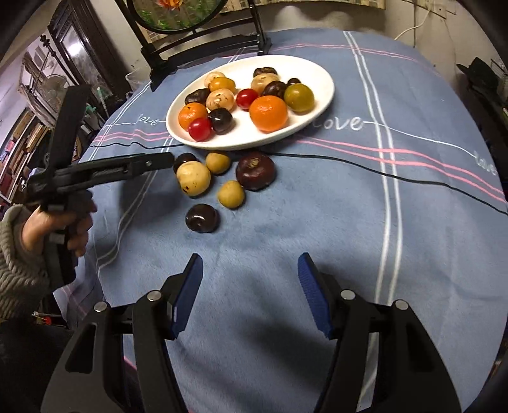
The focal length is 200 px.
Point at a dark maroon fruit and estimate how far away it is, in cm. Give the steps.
Pixel: (254, 168)
Opposite edges: (237, 180), (273, 163)
Apparent size = √((273 - 237)² + (180 - 163)²) = 40 px
Physical size ≈ 4.1 cm
Distance from the camera = focal length × physical size / apparent size = 200 × 4.1 / 40 = 20.5 cm
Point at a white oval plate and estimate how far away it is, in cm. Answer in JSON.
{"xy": [323, 89], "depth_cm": 22.0}
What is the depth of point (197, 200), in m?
0.22
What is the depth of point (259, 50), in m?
0.34
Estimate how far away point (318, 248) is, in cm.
15.4
